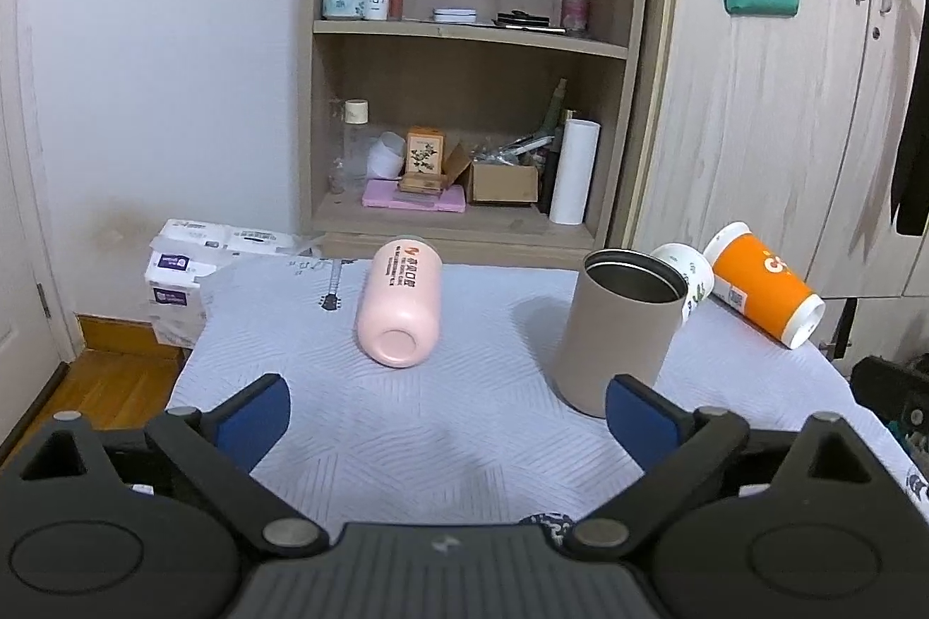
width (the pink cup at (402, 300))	6.0 centimeters
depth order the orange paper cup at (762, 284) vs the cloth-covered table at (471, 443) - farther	the orange paper cup
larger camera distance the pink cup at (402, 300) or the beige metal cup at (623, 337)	the pink cup
